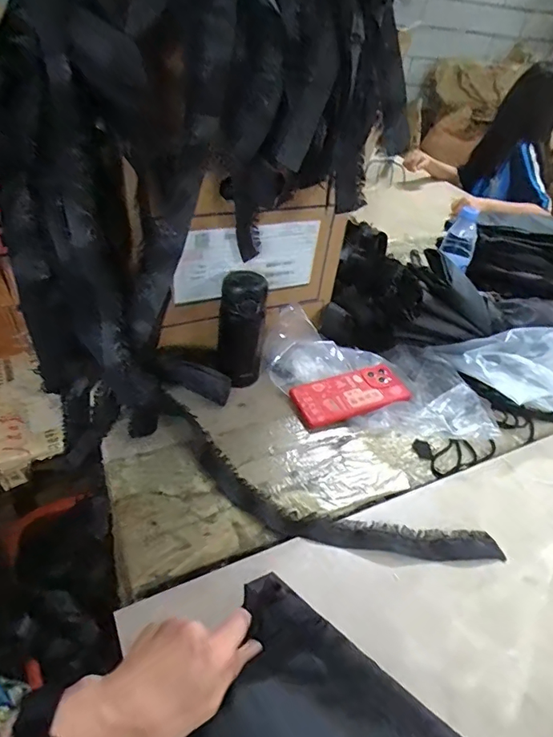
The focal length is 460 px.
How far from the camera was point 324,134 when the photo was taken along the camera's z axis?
49.2cm

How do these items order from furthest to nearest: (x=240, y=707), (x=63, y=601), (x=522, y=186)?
1. (x=522, y=186)
2. (x=63, y=601)
3. (x=240, y=707)

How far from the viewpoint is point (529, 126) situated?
4.517ft

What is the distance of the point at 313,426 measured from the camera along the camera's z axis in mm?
619

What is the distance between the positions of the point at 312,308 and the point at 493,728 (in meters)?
0.533

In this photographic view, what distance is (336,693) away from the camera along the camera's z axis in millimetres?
353

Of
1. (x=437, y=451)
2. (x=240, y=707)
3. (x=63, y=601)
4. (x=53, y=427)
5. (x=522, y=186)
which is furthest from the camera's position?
(x=522, y=186)

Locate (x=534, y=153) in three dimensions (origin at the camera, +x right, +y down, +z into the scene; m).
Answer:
(0.713, -0.594, 1.277)

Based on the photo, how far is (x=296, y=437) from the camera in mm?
604

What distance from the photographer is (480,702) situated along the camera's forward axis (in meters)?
0.379

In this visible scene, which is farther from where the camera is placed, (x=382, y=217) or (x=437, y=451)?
(x=382, y=217)

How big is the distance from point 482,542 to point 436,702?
17.1 centimetres

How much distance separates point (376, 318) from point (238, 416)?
28.2 centimetres

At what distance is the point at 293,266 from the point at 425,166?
98.5 centimetres

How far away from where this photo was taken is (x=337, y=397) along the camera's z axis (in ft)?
2.126

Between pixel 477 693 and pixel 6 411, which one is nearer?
pixel 477 693

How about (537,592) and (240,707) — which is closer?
(240,707)

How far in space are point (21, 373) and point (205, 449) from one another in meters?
0.603

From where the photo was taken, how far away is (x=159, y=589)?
1.413 feet

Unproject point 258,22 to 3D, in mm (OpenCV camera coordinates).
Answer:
(-16, -313, 418)

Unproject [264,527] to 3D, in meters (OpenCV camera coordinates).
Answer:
(-0.013, 0.170, 0.494)

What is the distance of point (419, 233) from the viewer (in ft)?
3.732

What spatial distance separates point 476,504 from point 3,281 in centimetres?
110.5
